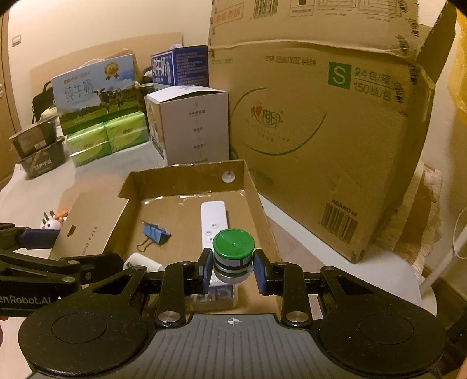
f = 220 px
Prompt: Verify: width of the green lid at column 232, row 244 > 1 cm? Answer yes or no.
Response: Yes

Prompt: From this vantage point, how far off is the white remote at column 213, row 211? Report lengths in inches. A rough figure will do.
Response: 14

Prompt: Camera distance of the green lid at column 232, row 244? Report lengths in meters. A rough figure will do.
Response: 0.14

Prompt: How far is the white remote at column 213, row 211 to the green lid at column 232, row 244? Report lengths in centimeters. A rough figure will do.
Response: 21

